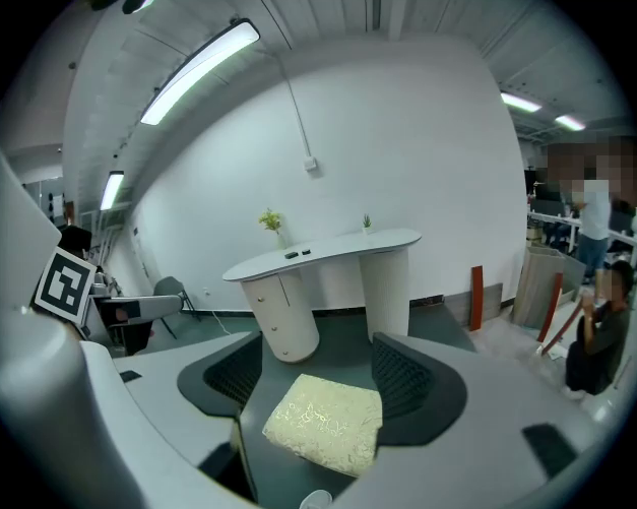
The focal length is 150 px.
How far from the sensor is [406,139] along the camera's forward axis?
83.0 centimetres

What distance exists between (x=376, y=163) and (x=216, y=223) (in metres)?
1.478

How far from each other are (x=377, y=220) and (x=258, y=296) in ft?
2.993

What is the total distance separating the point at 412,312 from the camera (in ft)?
3.677

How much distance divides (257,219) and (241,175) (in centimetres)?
41.8

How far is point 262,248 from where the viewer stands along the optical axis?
4.265ft

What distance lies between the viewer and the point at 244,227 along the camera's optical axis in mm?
1279

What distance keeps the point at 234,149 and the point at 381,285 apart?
5.073 ft

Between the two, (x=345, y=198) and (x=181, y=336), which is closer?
(x=345, y=198)

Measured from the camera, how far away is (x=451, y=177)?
2.712ft

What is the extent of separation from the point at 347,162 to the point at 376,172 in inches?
8.14

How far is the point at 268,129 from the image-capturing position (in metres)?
0.994

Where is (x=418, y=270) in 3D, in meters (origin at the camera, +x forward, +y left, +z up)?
(1.074, -0.775, -0.123)

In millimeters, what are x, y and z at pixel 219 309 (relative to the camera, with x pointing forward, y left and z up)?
(1720, 1274, -706)

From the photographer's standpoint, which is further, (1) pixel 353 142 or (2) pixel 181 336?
(2) pixel 181 336

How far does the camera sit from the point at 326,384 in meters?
0.417

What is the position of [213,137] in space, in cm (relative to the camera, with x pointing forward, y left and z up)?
(108.9, 98.8, 112.1)

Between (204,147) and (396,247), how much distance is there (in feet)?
6.090

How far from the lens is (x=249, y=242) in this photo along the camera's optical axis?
1311mm

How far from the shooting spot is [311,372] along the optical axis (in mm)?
847

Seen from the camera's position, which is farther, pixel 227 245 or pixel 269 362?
pixel 227 245
